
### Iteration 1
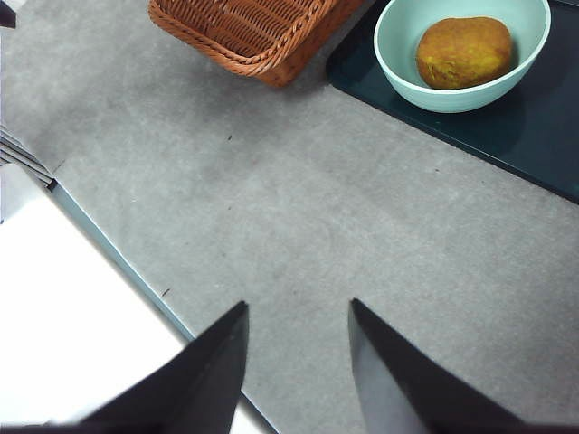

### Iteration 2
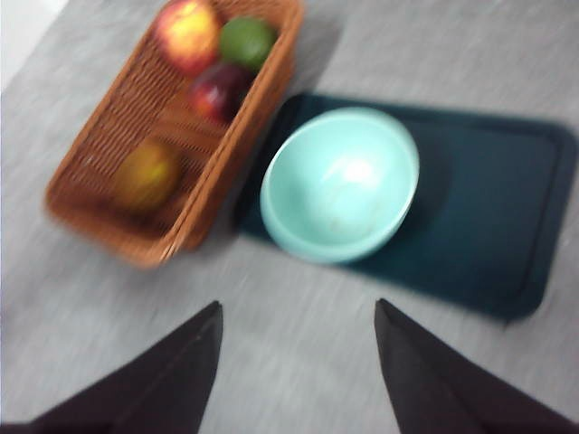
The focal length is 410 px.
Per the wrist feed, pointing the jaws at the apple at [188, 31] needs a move up.
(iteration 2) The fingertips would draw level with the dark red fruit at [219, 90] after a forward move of 30.7 cm.
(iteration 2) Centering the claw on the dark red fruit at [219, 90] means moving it 7.5 cm to the left and 4.2 cm up.
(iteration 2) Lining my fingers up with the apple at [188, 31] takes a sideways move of 11.5 cm to the left.
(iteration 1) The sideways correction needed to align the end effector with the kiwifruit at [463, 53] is 12.2 cm to the right.
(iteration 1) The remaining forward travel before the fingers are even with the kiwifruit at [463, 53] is 22.0 cm.
